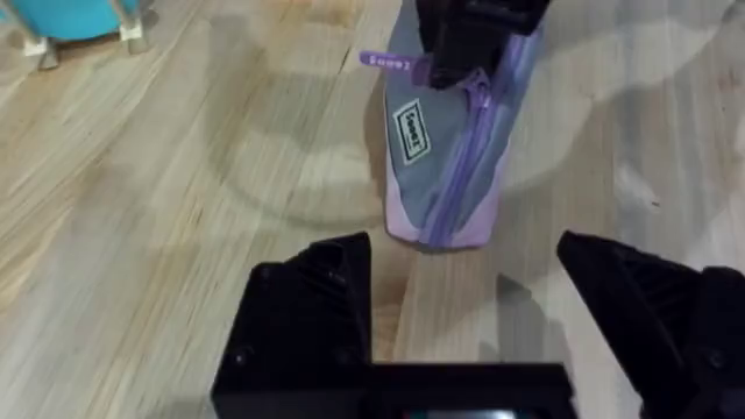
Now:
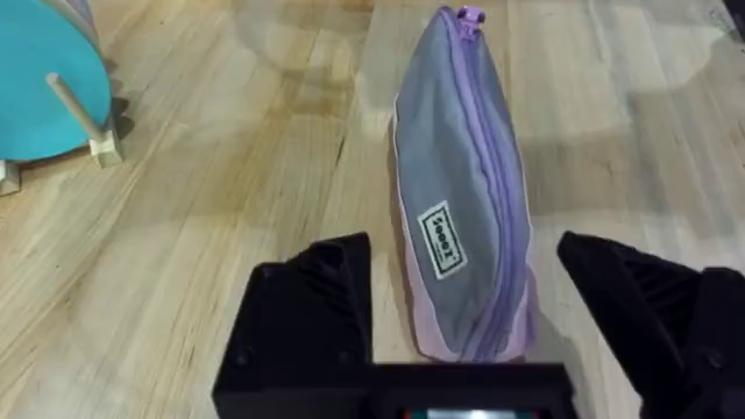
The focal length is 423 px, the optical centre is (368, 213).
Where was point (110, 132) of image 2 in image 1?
[138, 19]
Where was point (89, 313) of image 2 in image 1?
[116, 173]
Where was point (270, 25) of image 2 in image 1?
out of view
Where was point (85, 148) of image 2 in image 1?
[116, 34]
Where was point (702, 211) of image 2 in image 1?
[671, 145]
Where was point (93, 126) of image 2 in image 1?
[124, 12]
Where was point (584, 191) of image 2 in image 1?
[565, 117]
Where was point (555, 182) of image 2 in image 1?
[540, 106]
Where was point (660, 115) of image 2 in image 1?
[655, 55]
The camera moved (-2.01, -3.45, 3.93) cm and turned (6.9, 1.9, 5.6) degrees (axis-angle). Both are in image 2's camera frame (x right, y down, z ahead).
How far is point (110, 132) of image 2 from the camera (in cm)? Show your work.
Match in image 1: (138, 19)
Lens distortion: small
Corrected for the turn = (138, 19) rotated by (-6.9, -1.9, -5.6) degrees = (115, 98)
Shift in y = 98 - 132 = -34 px
Pixels from centre = 98 - 213 = -115 px
Depth = (focal length × move down - pixels from centre × move ahead) / shift = (423 × (-3.45) - (-115) × 3.93) / (-34) = (-1459.35 - (-451.95)) / (-34) = -1007.4 / (-34) = 29.6 cm
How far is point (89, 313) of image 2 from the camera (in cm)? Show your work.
Match in image 1: (116, 173)
Lens distortion: small
Corrected for the turn = (116, 173) rotated by (-6.9, -1.9, -5.6) degrees = (97, 250)
Shift in y = 250 - 313 = -63 px
Pixels from centre = 250 - 213 = 37 px
Depth = (focal length × move down - pixels from centre × move ahead) / shift = (423 × (-3.45) - 37 × 3.93) / (-63) = (-1459.35 - 145.41) / (-63) = -1604.76 / (-63) = 25.5 cm
